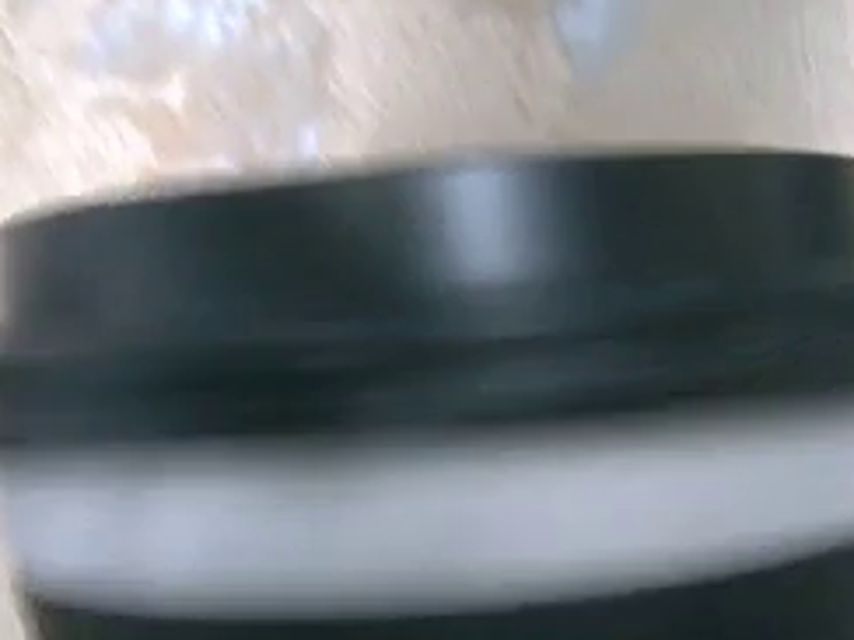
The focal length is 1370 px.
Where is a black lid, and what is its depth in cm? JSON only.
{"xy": [474, 292], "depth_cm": 8.9}
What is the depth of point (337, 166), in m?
0.180
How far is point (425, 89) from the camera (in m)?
0.178
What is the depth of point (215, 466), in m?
0.093
